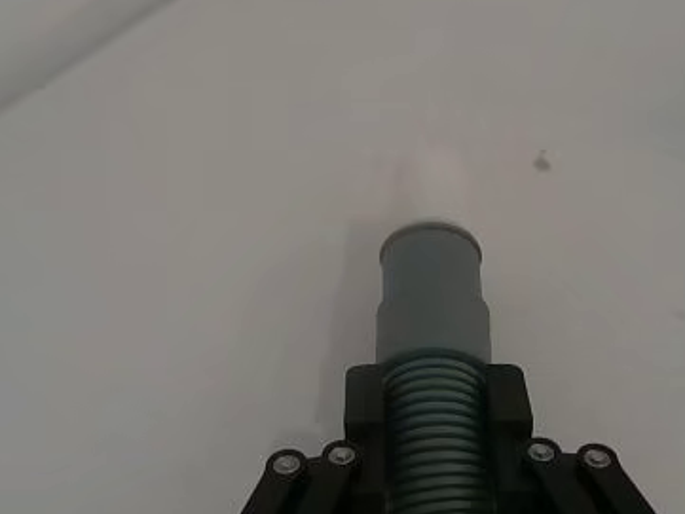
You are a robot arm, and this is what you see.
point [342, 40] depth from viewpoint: 27.2 centimetres
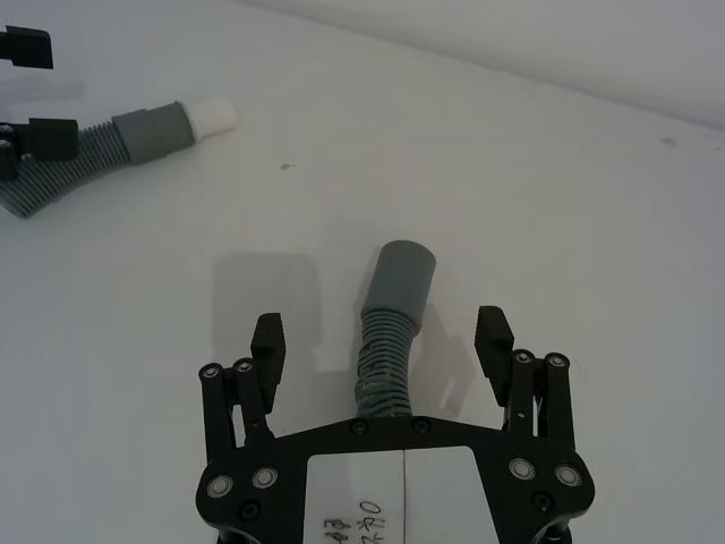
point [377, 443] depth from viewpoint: 11.3 centimetres
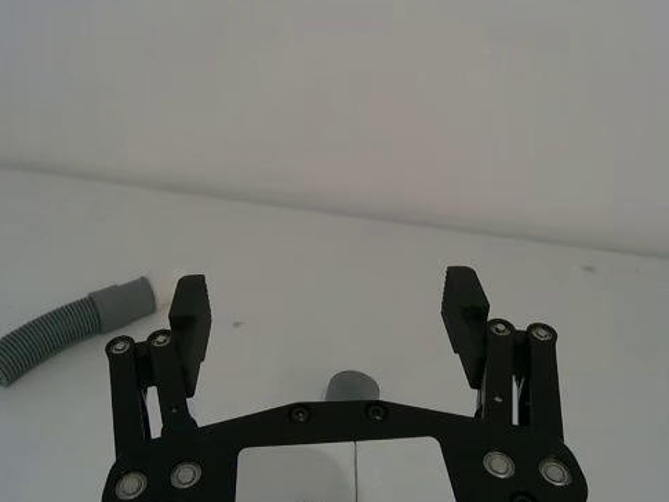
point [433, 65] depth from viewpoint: 40.1 centimetres
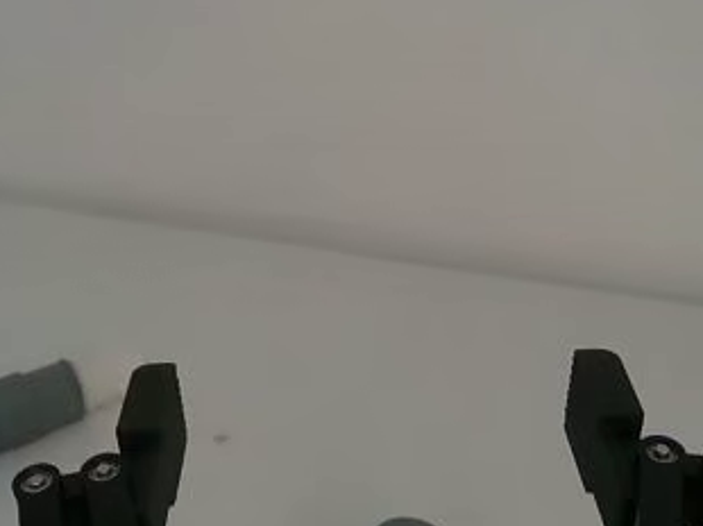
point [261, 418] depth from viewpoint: 36.5 centimetres
